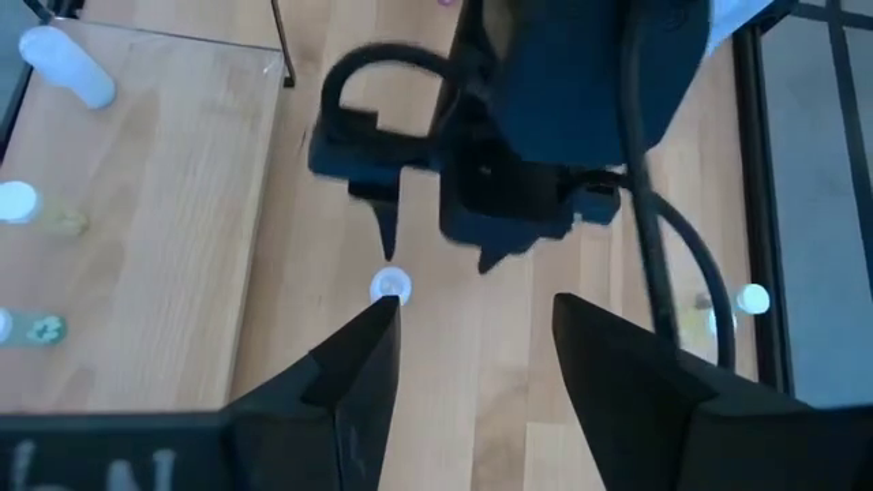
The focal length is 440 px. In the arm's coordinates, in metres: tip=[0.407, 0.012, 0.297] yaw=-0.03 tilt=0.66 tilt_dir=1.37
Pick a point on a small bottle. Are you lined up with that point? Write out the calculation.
Small bottle: pixel (25, 209)
Where the gripper would land if it went straight down: (406, 360)
Offset right in the picture ≈ -0.254 m
Offset up in the picture ≈ 0.090 m
Picture right, in the arm's axes = (cos(yaw), sin(yaw)) = (cos(-0.03), sin(-0.03)) = (1.000, -0.030)
Picture up, in the arm's axes = (-sin(yaw), cos(yaw)) = (0.030, 1.000)
Move = offset right × picture right + offset up × picture up = -0.254 × (1.000, -0.030) + 0.090 × (0.030, 1.000) = (-0.251, 0.098) m
Target = tip + move = (0.407, 0.012) + (-0.251, 0.098) = (0.156, 0.110) m
Distance to move = √((-0.251)² + 0.098²) = 0.269 m
Lined up (within 0.02 m)? 0.269 ≥ 0.02, so no
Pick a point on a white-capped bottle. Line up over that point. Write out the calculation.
White-capped bottle: pixel (59, 59)
Where the gripper would land if it went straight down: (406, 360)
Offset right in the picture ≈ -0.259 m
Offset up in the picture ≈ 0.205 m
Picture right, in the arm's axes = (cos(yaw), sin(yaw)) = (cos(-0.03), sin(-0.03)) = (1.000, -0.030)
Picture up, in the arm's axes = (-sin(yaw), cos(yaw)) = (0.030, 1.000)
Move = offset right × picture right + offset up × picture up = -0.259 × (1.000, -0.030) + 0.205 × (0.030, 1.000) = (-0.253, 0.213) m
Target = tip + move = (0.407, 0.012) + (-0.253, 0.213) = (0.154, 0.225) m
Distance to move = √((-0.253)² + 0.213²) = 0.331 m
Lined up before moving (within 0.02 m)? 0.331 ≥ 0.02, so no
